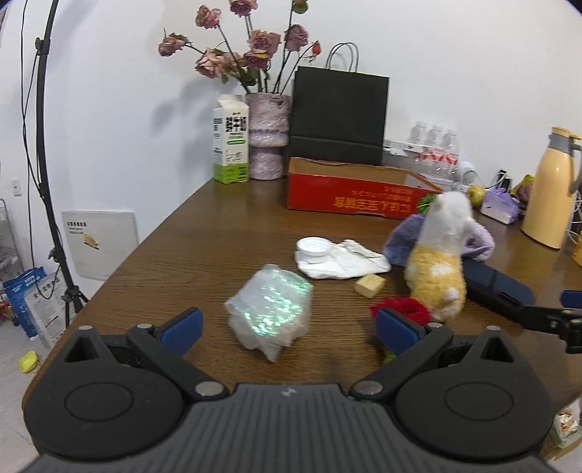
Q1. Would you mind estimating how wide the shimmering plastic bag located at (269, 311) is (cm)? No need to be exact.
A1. about 6 centimetres

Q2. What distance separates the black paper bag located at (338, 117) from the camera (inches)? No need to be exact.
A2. about 26 inches

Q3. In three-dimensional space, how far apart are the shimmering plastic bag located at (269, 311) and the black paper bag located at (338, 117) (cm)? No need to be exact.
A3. about 63 centimetres

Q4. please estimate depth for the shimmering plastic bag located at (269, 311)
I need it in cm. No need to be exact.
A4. about 17 centimetres

